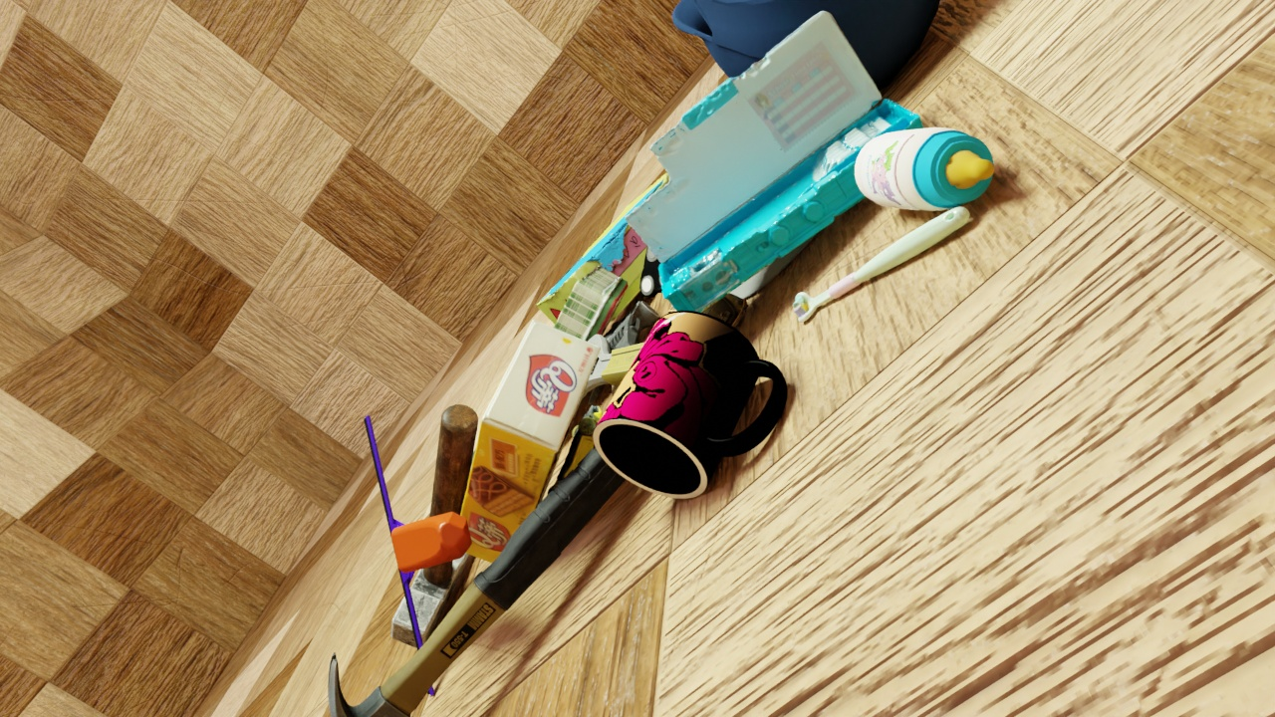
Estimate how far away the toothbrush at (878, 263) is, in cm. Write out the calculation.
Edge pixels: (793, 313), (966, 209)
True size across the view ≈ 13.0 cm
Size in the image = √((966 - 793)² + (313 - 209)²) = 202 px
Focal length ≈ 910 px
Depth = focal length · true size / size in the image = 910 · 13.0 / 202 = 58.6 cm
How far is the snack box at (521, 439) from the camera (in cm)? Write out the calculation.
Edge pixels: (563, 332), (472, 554)
True size across the view ≈ 20.6 cm
Size in the image = √((563 - 472)² + (554 - 332)²) = 240 px
Depth = focal length · true size / size in the image = 910 · 20.6 / 240 = 78.1 cm
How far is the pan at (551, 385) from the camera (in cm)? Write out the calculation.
Edge pixels: (600, 334), (542, 448)
True size across the view ≈ 16.2 cm
Size in the image = √((600 - 542)² + (448 - 334)²) = 128 px
Depth = focal length · true size / size in the image = 910 · 16.2 / 128 = 115.2 cm
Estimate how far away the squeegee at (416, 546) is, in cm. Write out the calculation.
Edge pixels: (367, 416), (420, 649)
True size across the view ≈ 19.2 cm
Size in the image = √((420 - 367)² + (649 - 416)²) = 239 px
Depth = focal length · true size / size in the image = 910 · 19.2 / 239 = 73.1 cm
